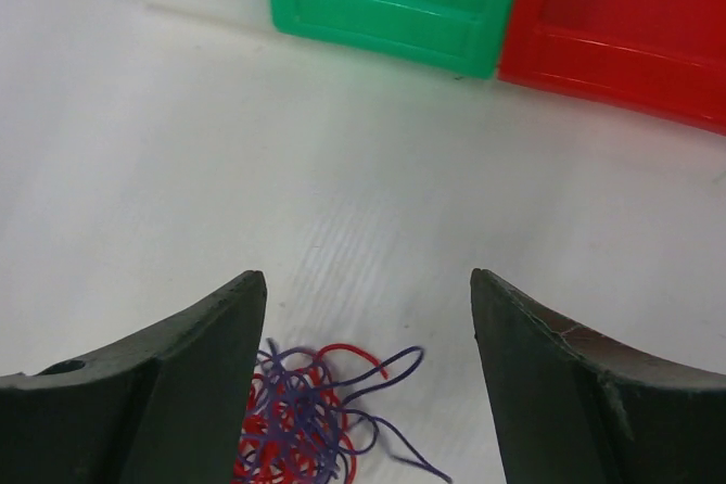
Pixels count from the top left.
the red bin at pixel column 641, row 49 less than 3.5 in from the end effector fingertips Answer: no
